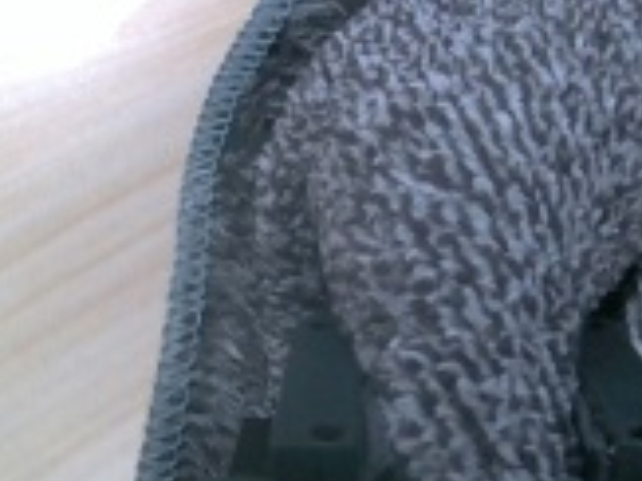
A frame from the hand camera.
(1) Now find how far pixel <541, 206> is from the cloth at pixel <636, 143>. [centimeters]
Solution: 1.6
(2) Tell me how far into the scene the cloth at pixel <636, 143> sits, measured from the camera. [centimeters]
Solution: 9.7
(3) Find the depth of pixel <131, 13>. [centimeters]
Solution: 26.7
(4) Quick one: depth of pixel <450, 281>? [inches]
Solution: 3.4
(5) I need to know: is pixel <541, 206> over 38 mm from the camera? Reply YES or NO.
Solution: YES
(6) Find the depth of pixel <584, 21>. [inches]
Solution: 4.0
